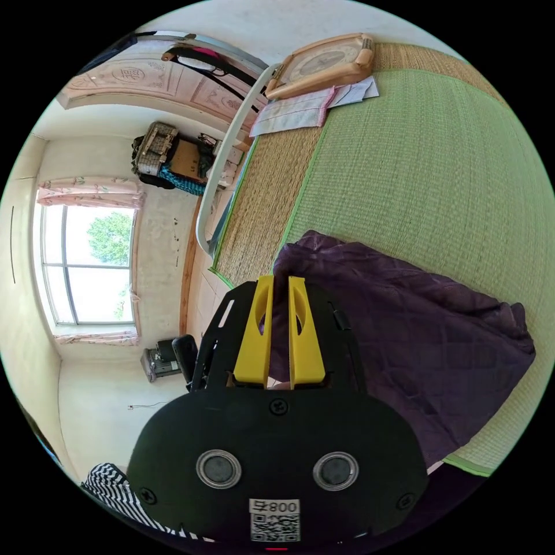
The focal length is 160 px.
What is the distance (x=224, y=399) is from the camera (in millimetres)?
46

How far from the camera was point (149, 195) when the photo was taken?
201.2 cm

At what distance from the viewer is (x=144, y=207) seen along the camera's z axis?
2.054 m

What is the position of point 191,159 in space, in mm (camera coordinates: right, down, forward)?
(-1182, -1745, 1701)

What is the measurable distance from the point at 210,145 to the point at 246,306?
273.5 cm

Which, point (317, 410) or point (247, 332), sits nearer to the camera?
point (317, 410)

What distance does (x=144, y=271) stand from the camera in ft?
8.494

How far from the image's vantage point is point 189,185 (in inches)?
78.80

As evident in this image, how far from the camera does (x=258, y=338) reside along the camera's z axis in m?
0.075

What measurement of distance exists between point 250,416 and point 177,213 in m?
3.298

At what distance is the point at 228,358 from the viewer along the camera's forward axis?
2.57 inches

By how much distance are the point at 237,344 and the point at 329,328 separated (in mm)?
47

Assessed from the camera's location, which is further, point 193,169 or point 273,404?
point 193,169

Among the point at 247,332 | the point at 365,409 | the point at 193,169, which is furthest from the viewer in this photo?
the point at 193,169

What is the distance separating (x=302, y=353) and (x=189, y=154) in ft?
8.886

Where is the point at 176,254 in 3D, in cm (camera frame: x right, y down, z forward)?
(-199.4, -57.4, 286.5)

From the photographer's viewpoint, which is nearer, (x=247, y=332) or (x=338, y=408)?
(x=338, y=408)

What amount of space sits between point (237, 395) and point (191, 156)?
270.7 cm

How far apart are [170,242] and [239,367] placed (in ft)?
11.140

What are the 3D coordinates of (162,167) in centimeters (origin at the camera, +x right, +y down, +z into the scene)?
(-152.3, -155.4, 152.8)

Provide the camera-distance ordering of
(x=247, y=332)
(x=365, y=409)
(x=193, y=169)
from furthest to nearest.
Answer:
(x=193, y=169) → (x=247, y=332) → (x=365, y=409)

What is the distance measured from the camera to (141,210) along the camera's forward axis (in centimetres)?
205.0

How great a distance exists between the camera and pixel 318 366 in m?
0.063
